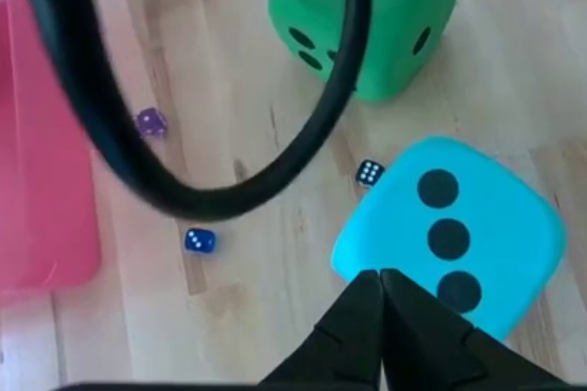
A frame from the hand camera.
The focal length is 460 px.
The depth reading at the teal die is 18.7 centimetres.
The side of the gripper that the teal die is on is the right.
